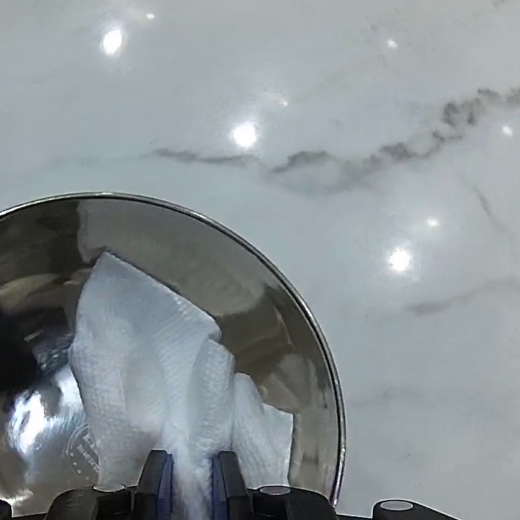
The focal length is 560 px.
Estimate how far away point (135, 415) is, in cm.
14.6
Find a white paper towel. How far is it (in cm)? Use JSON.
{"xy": [158, 382], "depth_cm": 14.9}
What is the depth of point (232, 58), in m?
0.256
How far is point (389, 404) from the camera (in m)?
0.205
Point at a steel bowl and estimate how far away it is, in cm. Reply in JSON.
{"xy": [21, 448], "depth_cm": 14.9}
